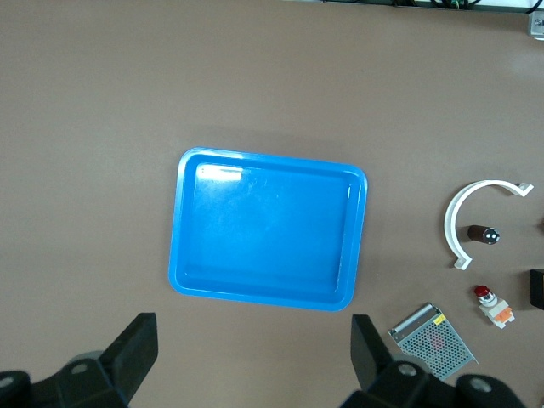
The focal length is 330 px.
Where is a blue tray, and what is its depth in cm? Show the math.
Location: (219, 173)
Edge pixels: (173, 218), (360, 240)
Size in pixels = √((360 − 173)² + (240 − 218)²) = 188 px
Physical size ≈ 33.1 cm
Depth = focal length × physical size / size in pixels = 330 × 33.1 / 188 = 58.1 cm
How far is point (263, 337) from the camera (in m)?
0.621
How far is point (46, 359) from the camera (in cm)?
61.5
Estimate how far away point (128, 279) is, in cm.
61.0
